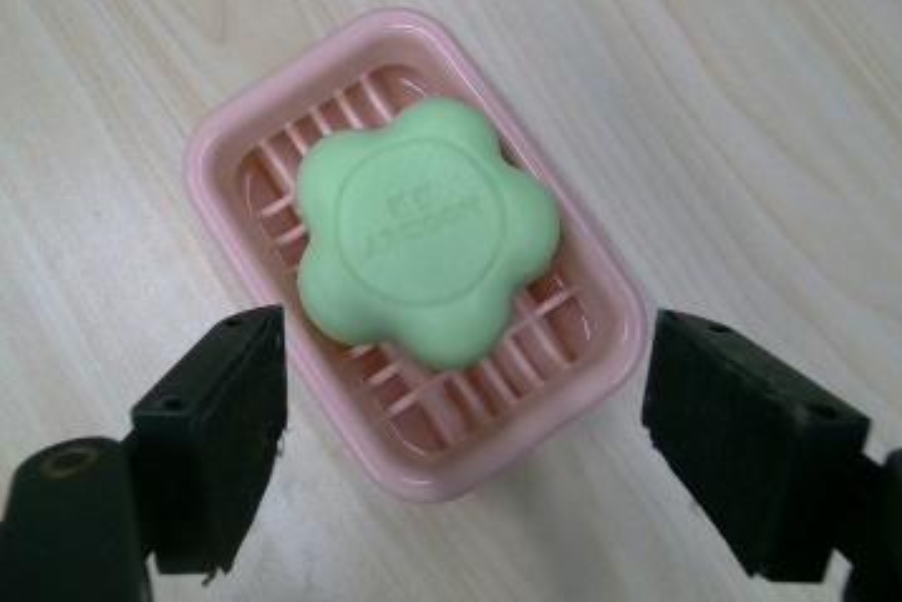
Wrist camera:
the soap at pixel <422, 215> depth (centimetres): 12.4
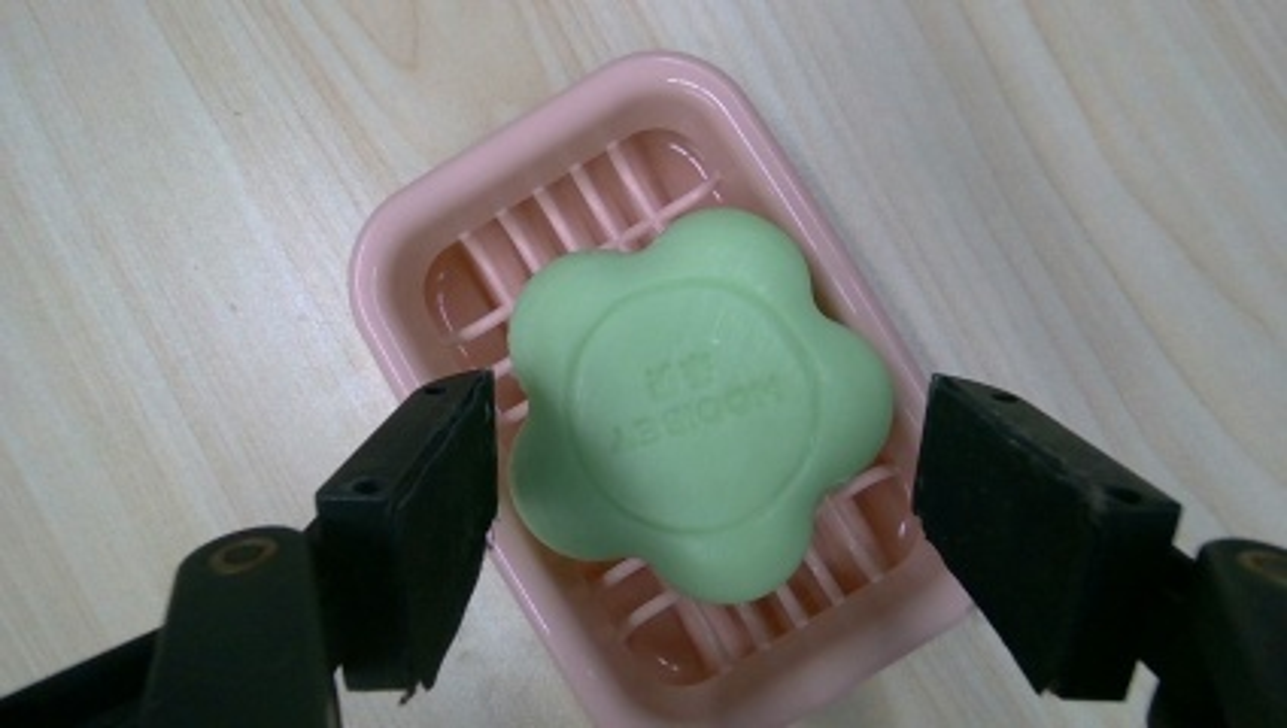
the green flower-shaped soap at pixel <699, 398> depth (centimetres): 10.1
